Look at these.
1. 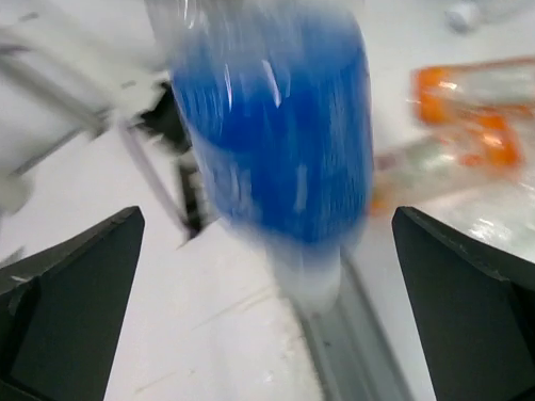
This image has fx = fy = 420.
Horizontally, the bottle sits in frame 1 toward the right.
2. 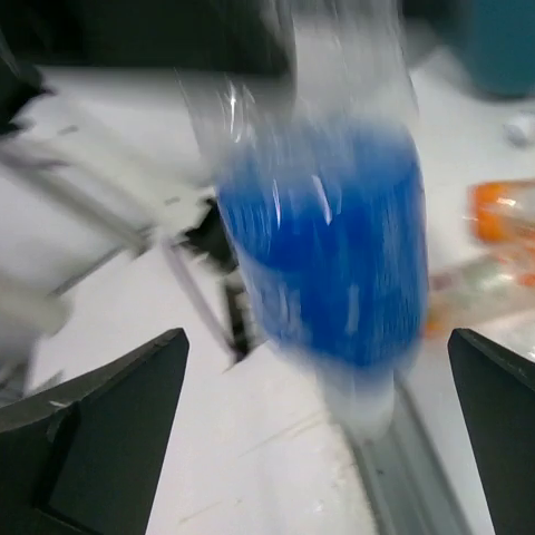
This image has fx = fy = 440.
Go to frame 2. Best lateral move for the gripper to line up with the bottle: right.
